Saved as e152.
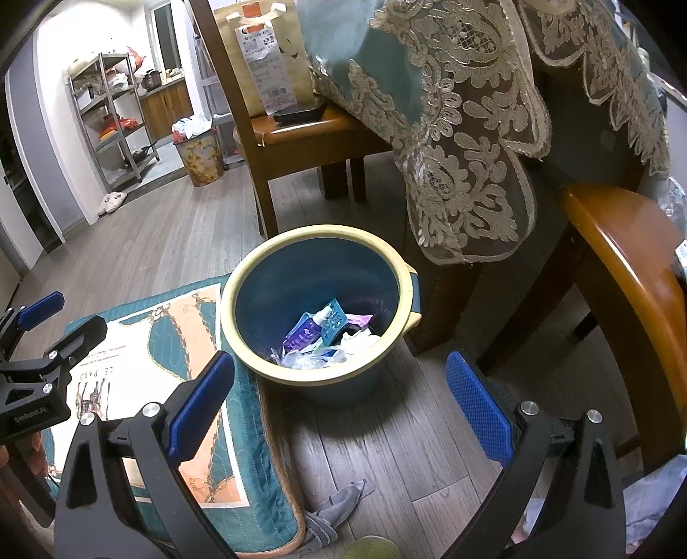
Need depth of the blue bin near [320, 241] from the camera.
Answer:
about 42.9 centimetres
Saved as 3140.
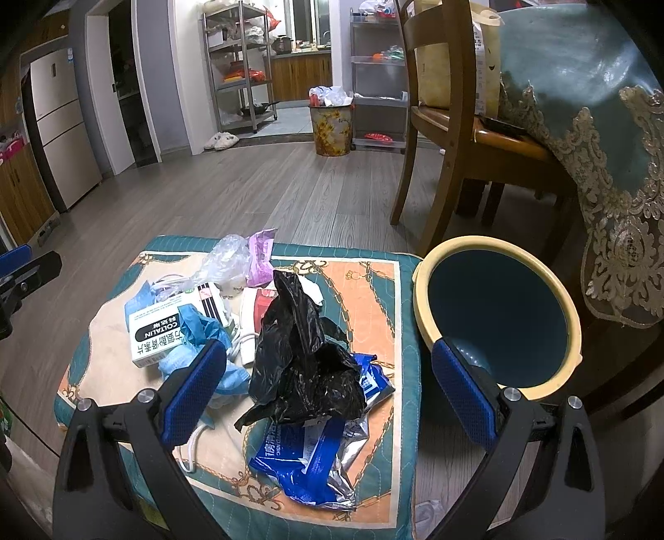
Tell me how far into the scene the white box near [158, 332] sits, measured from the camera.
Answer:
about 23.4 centimetres
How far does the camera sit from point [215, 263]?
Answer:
about 31.7 centimetres
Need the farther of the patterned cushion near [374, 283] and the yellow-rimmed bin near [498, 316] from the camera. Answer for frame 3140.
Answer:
the yellow-rimmed bin
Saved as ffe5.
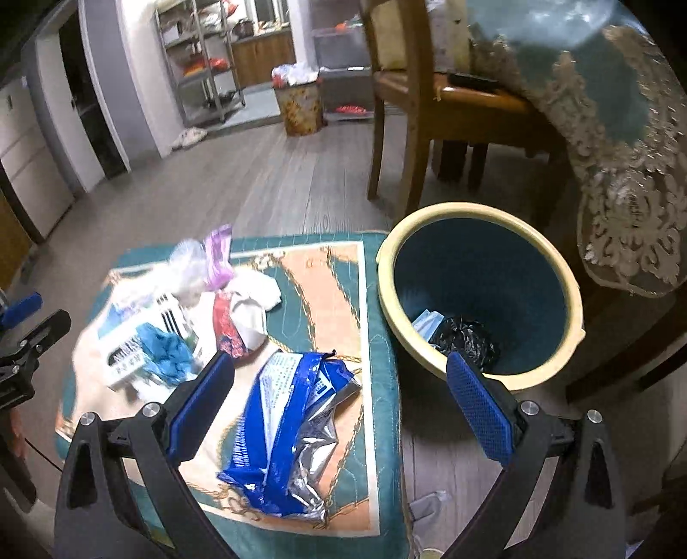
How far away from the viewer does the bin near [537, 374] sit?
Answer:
about 18.1 centimetres
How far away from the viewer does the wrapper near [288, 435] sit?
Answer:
about 16.3 centimetres
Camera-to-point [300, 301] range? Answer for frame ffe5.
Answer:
about 29.6 centimetres
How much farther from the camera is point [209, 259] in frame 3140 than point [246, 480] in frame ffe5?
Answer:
17.6 centimetres
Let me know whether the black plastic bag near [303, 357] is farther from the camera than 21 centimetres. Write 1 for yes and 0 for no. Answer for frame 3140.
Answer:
0
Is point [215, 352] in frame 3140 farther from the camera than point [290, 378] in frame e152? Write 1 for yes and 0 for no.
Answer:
0
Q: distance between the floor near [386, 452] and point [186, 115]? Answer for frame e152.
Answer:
about 362.3 centimetres
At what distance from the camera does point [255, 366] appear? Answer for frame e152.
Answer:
about 26.9 centimetres
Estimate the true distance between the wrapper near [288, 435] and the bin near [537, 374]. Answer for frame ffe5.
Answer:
about 21.9 centimetres
